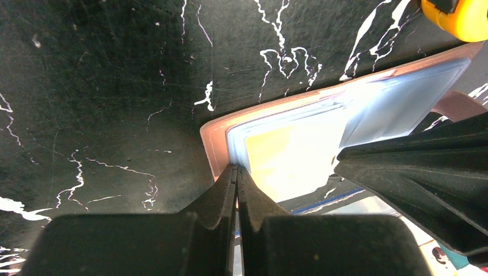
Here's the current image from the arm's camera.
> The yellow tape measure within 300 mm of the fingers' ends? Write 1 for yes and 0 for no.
1
